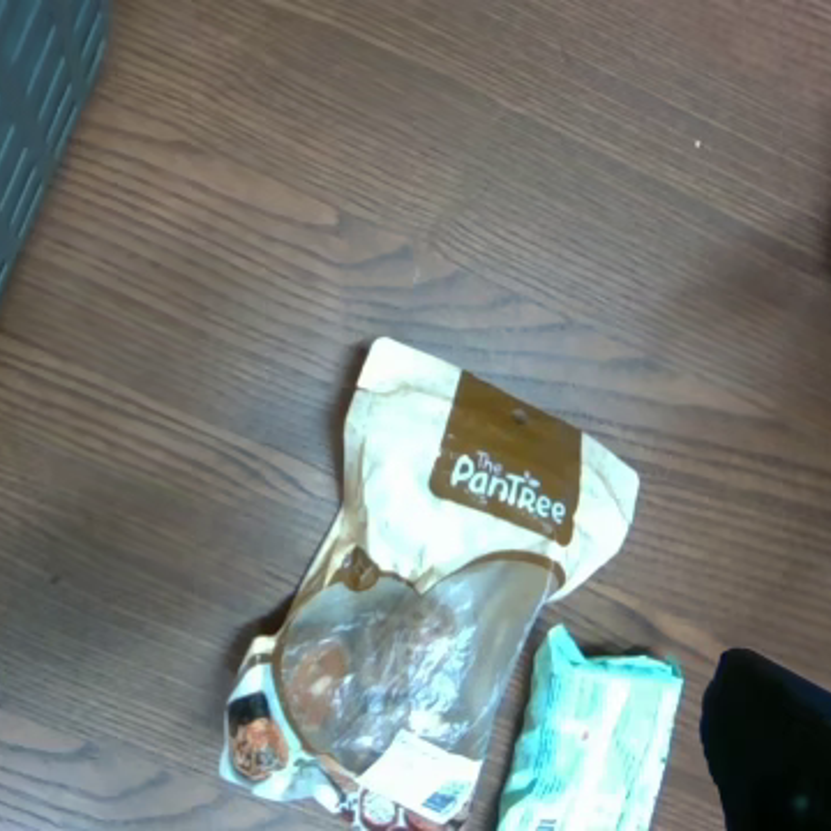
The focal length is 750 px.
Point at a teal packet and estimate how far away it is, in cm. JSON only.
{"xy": [594, 746], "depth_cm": 35.6}
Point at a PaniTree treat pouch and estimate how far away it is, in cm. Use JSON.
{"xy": [490, 497], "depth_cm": 33.0}
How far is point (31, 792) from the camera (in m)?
0.348
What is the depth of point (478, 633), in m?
0.331
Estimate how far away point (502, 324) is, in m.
0.386
